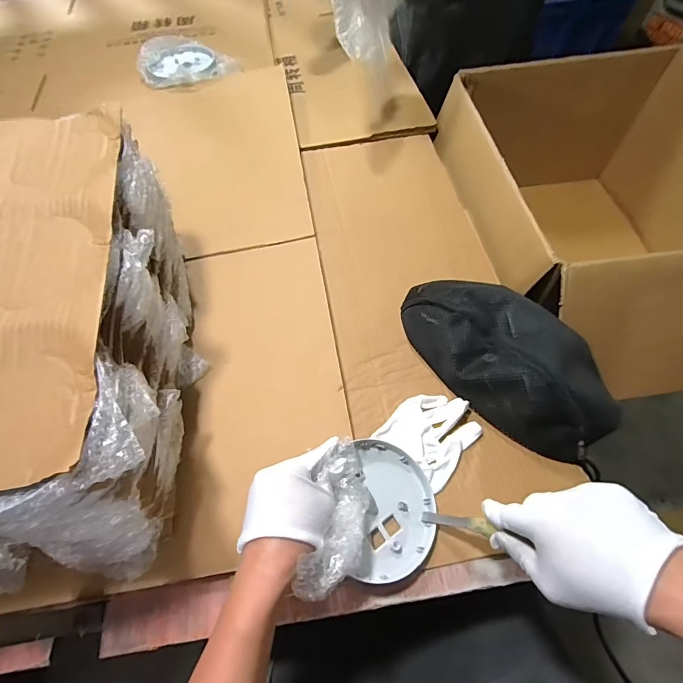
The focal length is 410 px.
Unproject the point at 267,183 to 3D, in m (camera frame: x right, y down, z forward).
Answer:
(-0.122, -0.258, 0.668)

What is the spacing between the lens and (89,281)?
0.33 metres

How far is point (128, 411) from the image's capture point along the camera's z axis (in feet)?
1.04

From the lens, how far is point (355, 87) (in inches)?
32.67

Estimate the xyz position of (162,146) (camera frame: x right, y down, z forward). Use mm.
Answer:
(-314, -342, 709)

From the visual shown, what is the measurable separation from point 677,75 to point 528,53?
271 millimetres

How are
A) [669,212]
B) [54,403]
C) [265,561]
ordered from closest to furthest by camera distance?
[54,403], [265,561], [669,212]

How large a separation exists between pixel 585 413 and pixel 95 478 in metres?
0.45

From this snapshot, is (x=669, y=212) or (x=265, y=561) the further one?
(x=669, y=212)

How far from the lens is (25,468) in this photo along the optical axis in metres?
0.26

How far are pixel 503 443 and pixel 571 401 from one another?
0.292ft

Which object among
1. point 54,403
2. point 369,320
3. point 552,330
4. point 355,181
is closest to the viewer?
point 54,403

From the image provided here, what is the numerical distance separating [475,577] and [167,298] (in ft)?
1.47

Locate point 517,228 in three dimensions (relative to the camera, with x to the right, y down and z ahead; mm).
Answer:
(251, -160, 589)

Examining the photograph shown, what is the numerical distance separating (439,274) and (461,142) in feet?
0.90

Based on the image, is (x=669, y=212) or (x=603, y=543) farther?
(x=669, y=212)

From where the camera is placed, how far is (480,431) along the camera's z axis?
0.48m

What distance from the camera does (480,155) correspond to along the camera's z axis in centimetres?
67.1

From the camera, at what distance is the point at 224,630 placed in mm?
297

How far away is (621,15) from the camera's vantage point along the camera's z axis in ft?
4.18

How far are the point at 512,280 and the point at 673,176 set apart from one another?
21.23 inches

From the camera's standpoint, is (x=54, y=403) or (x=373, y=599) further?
(x=373, y=599)

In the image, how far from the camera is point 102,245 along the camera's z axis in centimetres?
35.0
